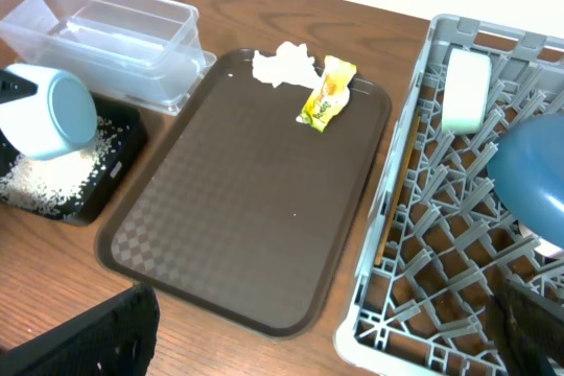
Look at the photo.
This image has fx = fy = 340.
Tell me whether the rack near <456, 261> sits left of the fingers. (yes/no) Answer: no
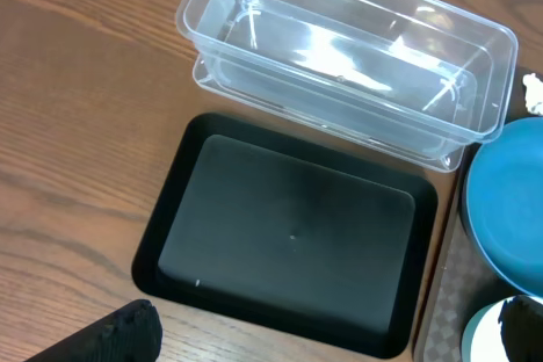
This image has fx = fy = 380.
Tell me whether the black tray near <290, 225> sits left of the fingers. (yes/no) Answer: yes
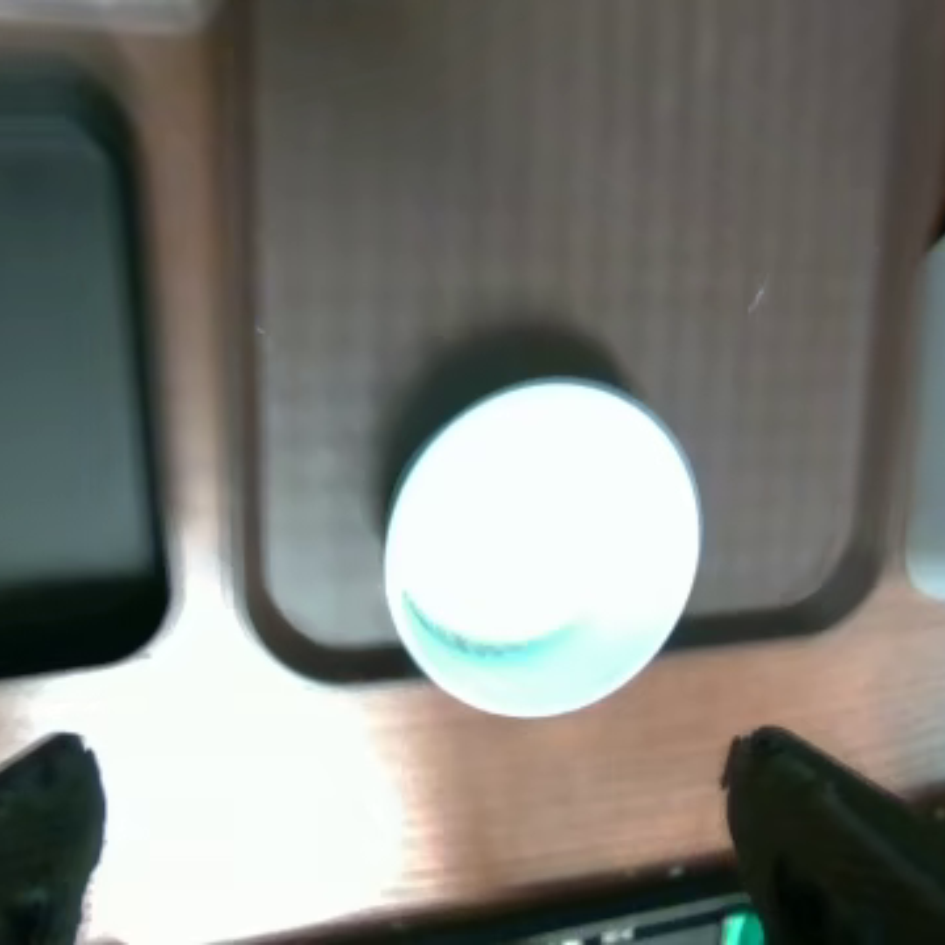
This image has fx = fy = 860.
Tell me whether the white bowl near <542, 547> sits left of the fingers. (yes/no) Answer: no
